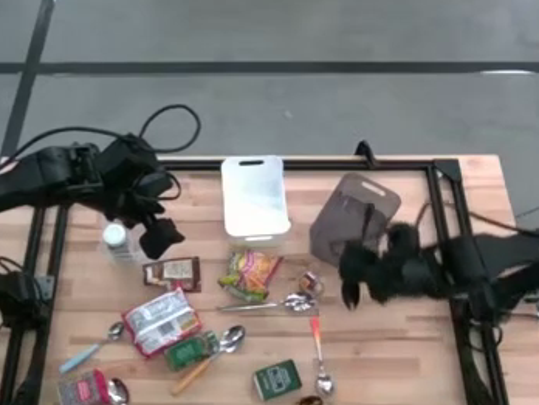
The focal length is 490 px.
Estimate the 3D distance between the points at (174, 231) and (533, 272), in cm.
60.3
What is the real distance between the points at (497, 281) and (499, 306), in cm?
4.4
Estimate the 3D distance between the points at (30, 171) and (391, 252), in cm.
56.1
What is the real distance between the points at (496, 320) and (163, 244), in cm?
62.0
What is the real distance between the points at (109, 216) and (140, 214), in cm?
4.9
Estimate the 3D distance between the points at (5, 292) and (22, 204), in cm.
26.9
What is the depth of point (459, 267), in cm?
68.1
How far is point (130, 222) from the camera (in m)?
0.795
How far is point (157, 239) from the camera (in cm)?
75.9
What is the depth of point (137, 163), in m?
0.687
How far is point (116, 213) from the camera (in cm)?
76.2
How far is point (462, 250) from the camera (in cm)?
68.5
